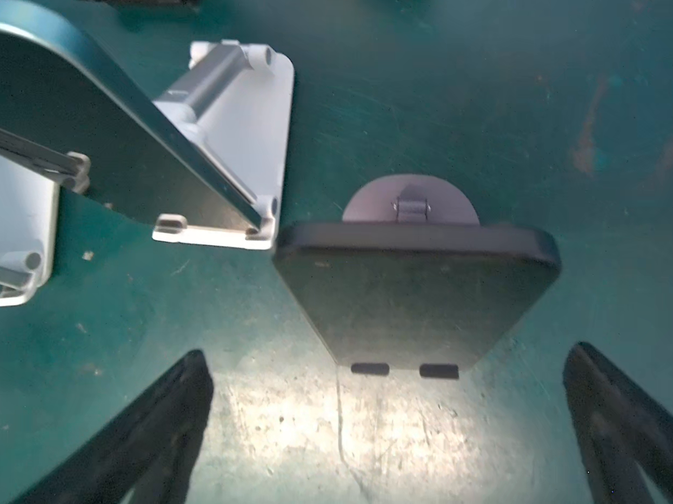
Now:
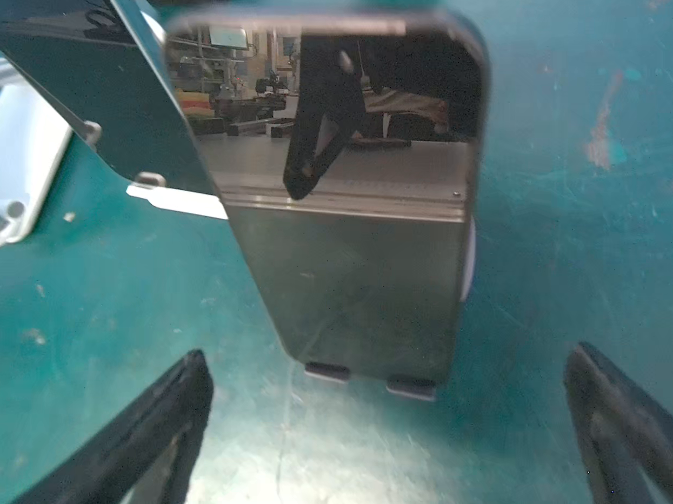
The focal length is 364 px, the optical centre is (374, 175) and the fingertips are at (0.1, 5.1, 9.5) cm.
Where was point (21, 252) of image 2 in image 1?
[49, 294]
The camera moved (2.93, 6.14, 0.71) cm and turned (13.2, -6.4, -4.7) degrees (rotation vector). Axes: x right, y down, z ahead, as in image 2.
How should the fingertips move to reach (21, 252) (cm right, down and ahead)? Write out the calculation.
Same point in image 1: (49, 294)
Lens distortion: small
Corrected for the turn = (49, 294) rotated by (-13.2, 6.4, 4.7) degrees = (78, 353)
Shift in y = 353 - 252 = 101 px
Pixels from centre = 353 - 175 = 178 px
Depth = (focal length × move down - pixels from centre × move ahead) / shift = (364 × 6.14 - 178 × 0.71) / 101 = (2234.96 - 126.38) / 101 = 2108.58 / 101 = 20.9 cm
Right of the camera ≈ -20.4 cm
Down from the camera ≈ 4.1 cm
From the fingertips = (right, down, depth) - fingertips = (-20.4, 4.1, 20.9) - (0.1, 5.1, 9.5) = (-20.5, -1.0, 11.4) cm
Between the fingers? no
